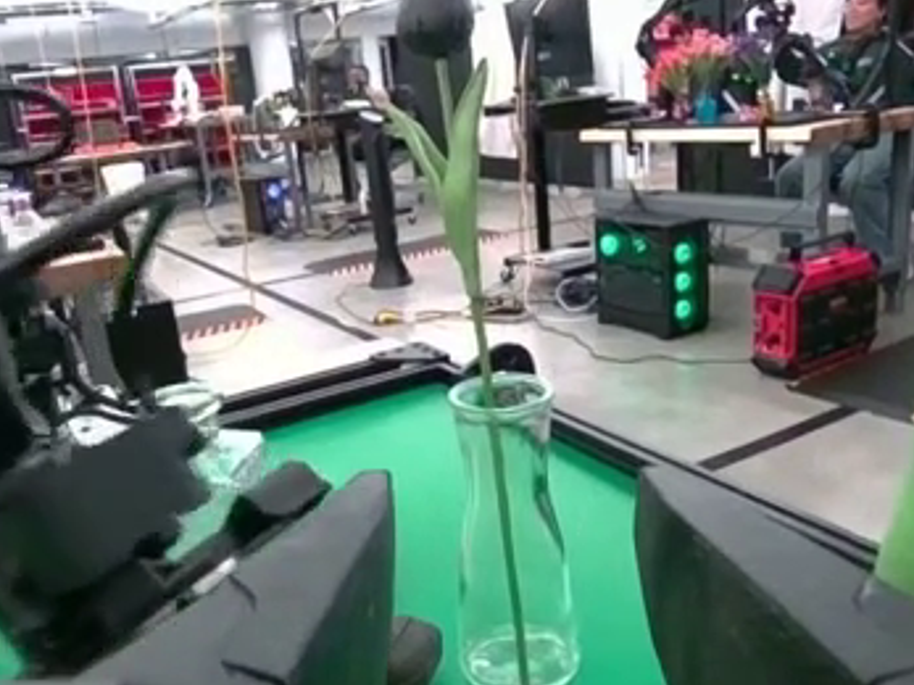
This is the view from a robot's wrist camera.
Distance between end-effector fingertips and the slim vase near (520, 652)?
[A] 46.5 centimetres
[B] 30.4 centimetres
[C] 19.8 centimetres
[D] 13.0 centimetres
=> B
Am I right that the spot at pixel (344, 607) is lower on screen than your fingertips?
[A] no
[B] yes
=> B
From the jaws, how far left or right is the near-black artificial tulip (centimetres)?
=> 0.5 centimetres left
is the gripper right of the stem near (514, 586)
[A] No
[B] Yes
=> A
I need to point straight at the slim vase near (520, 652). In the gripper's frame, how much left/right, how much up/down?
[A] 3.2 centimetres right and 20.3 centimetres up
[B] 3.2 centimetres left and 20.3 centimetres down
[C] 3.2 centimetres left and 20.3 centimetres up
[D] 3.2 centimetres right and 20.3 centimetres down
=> D
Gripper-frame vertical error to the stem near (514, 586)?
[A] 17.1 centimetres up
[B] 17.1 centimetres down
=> B
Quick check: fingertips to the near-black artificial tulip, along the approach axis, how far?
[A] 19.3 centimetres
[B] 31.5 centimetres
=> B
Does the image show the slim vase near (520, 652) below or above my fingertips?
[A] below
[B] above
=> A
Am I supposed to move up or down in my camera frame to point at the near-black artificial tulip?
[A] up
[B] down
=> A
